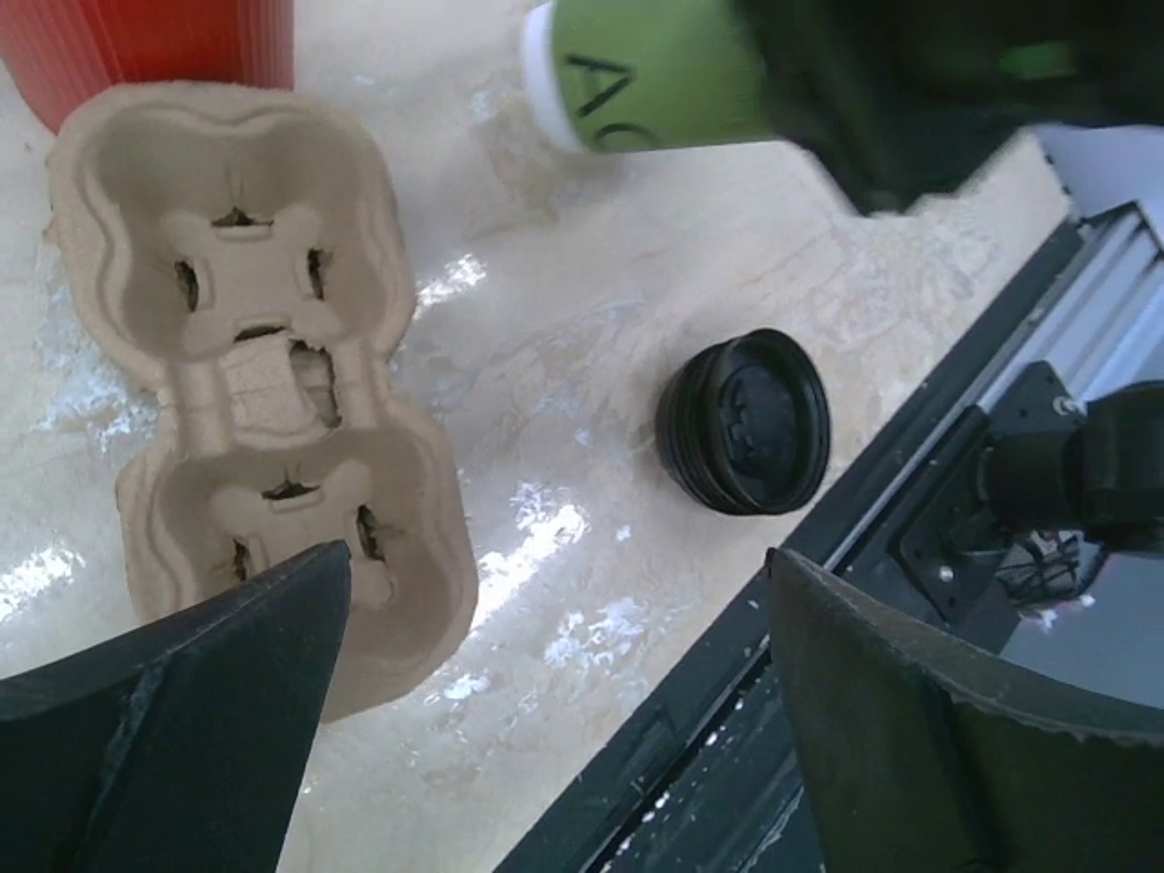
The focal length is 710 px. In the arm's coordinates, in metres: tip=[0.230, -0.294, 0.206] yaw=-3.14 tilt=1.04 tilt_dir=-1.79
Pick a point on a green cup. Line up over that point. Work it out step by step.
Green cup: at (624, 73)
Where the gripper would land: (450, 558)
Error right in the picture ≈ 0.050 m
Error up in the picture ≈ 0.179 m
Picture right, in the arm's axes = (cos(yaw), sin(yaw)) = (cos(-3.14), sin(-3.14)) = (-1.000, -0.002)
Picture up, in the arm's axes = (-sin(yaw), cos(yaw)) = (0.002, -1.000)
Move = error right × picture right + error up × picture up = 0.050 × (-1.000, -0.002) + 0.179 × (0.002, -1.000) = (-0.050, -0.179) m
New position = tip + move = (0.230, -0.294) + (-0.050, -0.179) = (0.180, -0.473) m
Length of the move = √((-0.050)² + (-0.179)²) = 0.186 m
Already lined up (within 0.02 m)? 0.186 ≥ 0.02, so no
